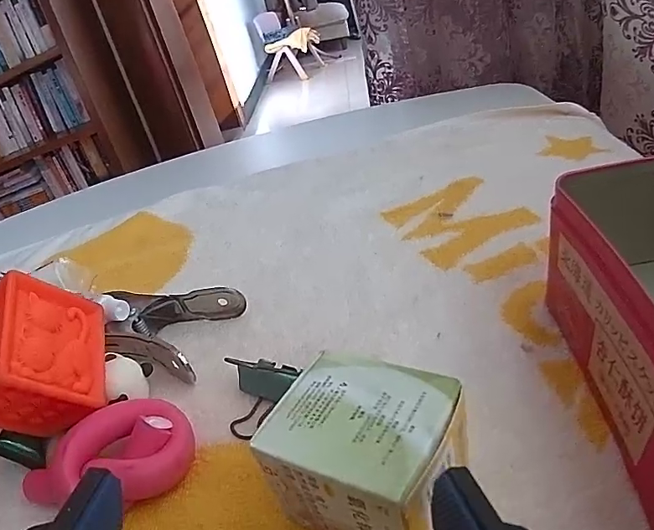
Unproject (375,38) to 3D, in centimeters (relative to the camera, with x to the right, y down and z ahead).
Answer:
(6.6, -29.2, 61.3)

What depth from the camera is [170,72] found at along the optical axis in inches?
55.85

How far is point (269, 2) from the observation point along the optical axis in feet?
11.933

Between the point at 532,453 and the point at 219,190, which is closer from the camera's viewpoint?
the point at 532,453

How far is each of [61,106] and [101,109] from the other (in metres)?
0.145

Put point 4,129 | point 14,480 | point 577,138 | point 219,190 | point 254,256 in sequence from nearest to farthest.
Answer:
point 14,480 < point 254,256 < point 577,138 < point 219,190 < point 4,129

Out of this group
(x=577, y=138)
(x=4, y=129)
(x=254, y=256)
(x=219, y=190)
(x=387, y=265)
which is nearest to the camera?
(x=387, y=265)

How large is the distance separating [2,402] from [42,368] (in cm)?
2.2

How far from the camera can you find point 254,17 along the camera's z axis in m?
3.447

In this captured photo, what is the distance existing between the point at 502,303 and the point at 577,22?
0.493 m

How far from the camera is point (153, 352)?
0.238 m

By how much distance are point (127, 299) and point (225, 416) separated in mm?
102

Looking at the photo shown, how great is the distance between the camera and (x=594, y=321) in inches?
6.76

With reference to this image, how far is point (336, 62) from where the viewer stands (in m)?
3.532

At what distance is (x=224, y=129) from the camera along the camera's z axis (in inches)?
103.85

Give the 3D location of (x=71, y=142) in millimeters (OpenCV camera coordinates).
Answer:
(-726, -379, 1339)

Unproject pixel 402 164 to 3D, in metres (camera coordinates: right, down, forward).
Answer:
(0.057, -0.076, 0.381)

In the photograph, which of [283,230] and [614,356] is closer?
[614,356]

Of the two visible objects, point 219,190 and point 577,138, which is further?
point 219,190

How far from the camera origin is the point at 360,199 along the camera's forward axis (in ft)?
1.142

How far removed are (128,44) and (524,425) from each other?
151.5 centimetres

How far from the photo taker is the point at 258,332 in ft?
0.836

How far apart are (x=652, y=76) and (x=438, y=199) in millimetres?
334
